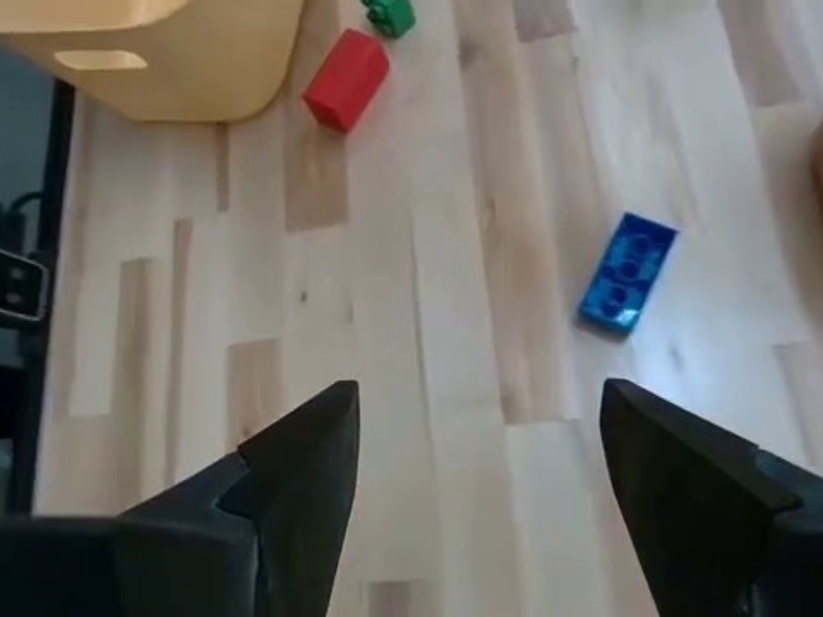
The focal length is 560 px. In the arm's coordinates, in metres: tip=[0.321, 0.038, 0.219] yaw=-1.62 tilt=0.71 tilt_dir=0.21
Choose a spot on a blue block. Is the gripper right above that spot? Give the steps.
Blue block: at (616, 293)
Where the gripper would land: (523, 466)
Offset right in the image ≈ 0.057 m
Offset up in the image ≈ 0.093 m
Image right, in the arm's axes = (cos(yaw), sin(yaw)) = (cos(-1.62), sin(-1.62)) = (-0.049, -0.999)
Image up, in the arm's axes = (-sin(yaw), cos(yaw)) = (0.999, -0.049)
Move = offset right × image right + offset up × image up = 0.057 × (-0.049, -0.999) + 0.093 × (0.999, -0.049) = (0.090, -0.061) m
Goal = tip + move = (0.321, 0.038) + (0.090, -0.061) = (0.411, -0.023) m
Distance to move = √(0.090² + (-0.061)²) = 0.109 m
Lined up (within 0.02 m)? 0.109 ≥ 0.02, so no
